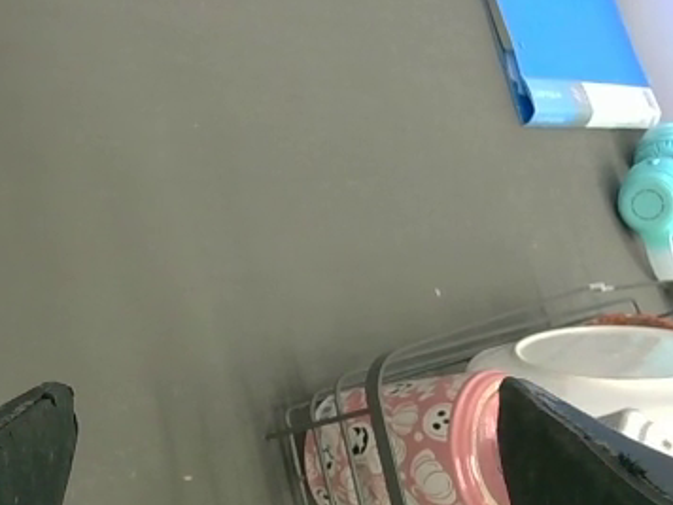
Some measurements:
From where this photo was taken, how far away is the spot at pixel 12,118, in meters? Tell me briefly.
Depth: 0.399 meters.
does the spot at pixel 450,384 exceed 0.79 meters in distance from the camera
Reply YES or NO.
NO
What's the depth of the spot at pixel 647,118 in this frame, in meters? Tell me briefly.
Estimated at 0.960 meters.
